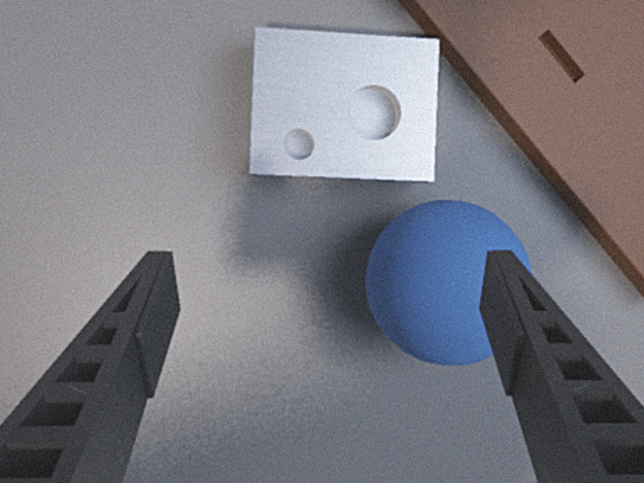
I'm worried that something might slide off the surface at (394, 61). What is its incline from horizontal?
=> 0 deg
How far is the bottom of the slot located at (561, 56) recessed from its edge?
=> 0.9 cm
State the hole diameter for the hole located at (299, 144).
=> 1.3 cm
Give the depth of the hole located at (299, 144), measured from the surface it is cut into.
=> 0.9 cm
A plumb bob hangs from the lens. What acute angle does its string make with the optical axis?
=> 8 deg
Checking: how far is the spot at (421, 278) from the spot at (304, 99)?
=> 8.5 cm
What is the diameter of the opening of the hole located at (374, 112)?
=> 2.3 cm
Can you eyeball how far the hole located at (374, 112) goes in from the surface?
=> 1.1 cm
